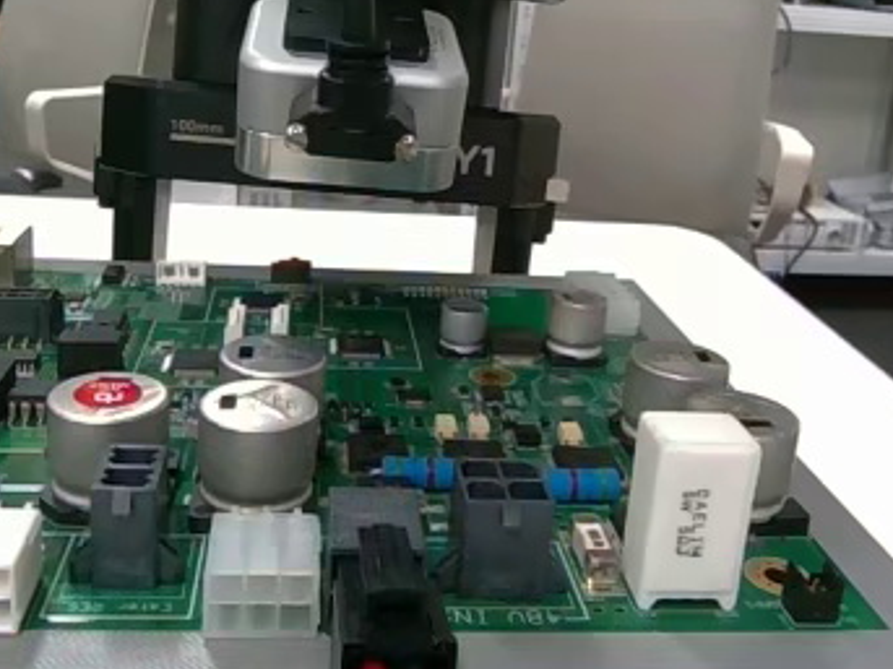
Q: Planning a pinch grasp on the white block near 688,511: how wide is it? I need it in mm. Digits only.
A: 17
